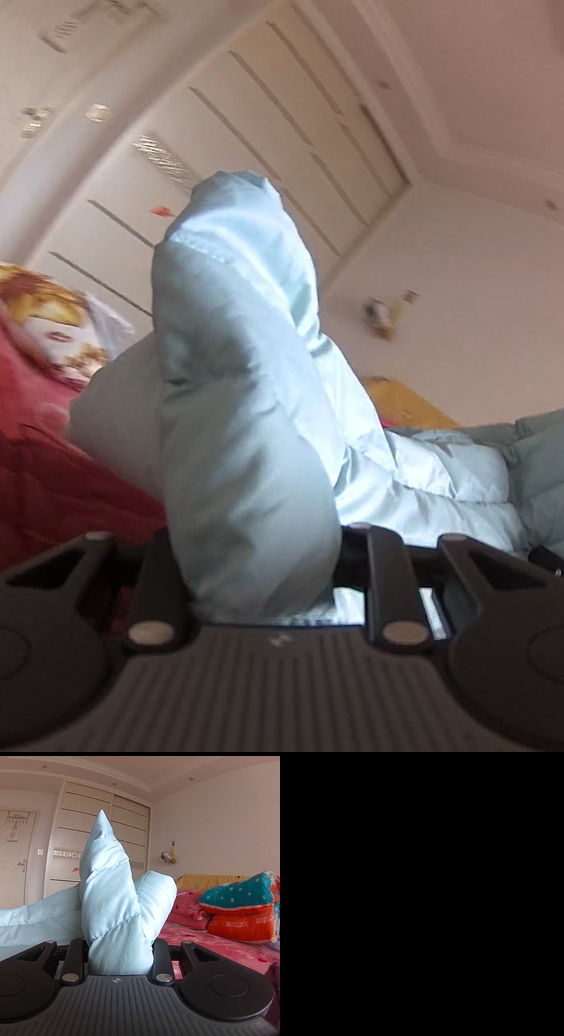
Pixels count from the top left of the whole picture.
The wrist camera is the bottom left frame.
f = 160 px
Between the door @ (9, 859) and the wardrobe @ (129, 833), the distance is 1.93 metres.
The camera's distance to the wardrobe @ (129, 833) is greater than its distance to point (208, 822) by 0.69 metres.
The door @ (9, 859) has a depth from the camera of 1.70 metres.
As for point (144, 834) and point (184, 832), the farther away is point (144, 834).
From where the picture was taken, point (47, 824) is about 1.97 metres away.
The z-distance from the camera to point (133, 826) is 2.50 metres.
